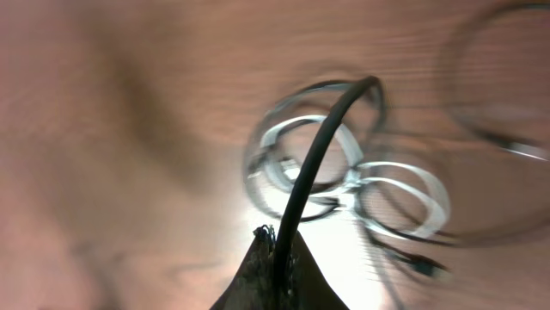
<question>which one is more distant point x=349, y=125 or point x=161, y=49
Tell me briefly.</question>
<answer>Point x=161, y=49, I'd say.</answer>
<question>Assess if point x=478, y=145 is at a larger distance from the camera than point x=157, y=93. True or false?</question>
<answer>False.</answer>
<question>Estimate depth: point x=67, y=90. Tell me briefly.</question>
<answer>The camera is 16.9 inches from point x=67, y=90.</answer>
<question>Taking depth into account, what's the distance between point x=169, y=102 and point x=67, y=90? Tell me briefly.</question>
<answer>Straight line: 7.3 inches.</answer>
<question>Tell me the distance between the camera and point x=169, y=102. Tell me briefly.</question>
<answer>Point x=169, y=102 sits about 14.9 inches away.</answer>
<question>What's the distance to point x=267, y=119 from the camera position? Tell me briefly.</question>
<answer>Its depth is about 13.5 inches.</answer>
<question>Let me check the distance from point x=349, y=125 to point x=267, y=119. Tell me briefly.</question>
<answer>3.8 inches or so.</answer>
<question>Between point x=157, y=93 and point x=478, y=145, how far is it? Tell me briefly.</question>
<answer>15.3 inches</answer>
